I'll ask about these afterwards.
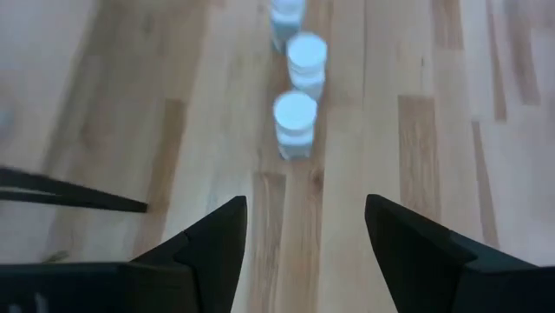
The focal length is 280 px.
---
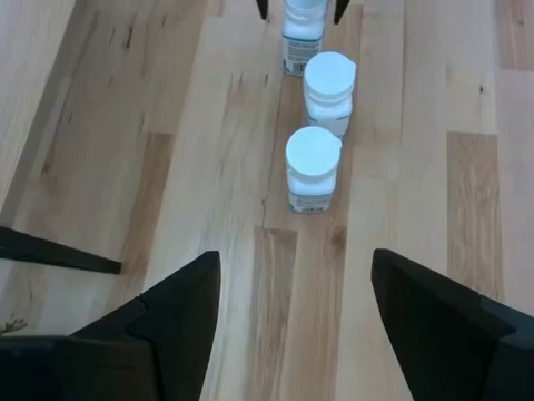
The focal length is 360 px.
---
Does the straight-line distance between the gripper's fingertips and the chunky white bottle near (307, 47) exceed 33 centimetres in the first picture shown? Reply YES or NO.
NO
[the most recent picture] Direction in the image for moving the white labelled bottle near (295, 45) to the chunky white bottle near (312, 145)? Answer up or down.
down
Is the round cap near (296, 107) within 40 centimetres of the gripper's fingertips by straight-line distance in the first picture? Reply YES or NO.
YES
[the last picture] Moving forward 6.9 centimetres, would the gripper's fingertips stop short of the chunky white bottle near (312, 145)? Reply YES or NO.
YES
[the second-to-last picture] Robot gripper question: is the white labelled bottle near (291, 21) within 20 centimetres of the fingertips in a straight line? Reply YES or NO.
NO
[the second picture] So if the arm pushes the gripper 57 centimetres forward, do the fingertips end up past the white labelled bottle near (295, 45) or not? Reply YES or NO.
YES
